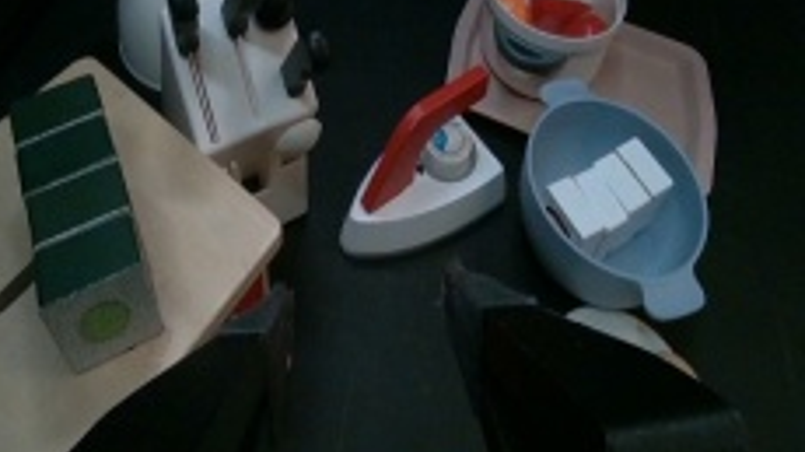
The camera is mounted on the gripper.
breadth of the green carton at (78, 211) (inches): 2
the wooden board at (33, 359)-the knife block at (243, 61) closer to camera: wooden board
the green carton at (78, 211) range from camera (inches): 10
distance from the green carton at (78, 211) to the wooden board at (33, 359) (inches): 2
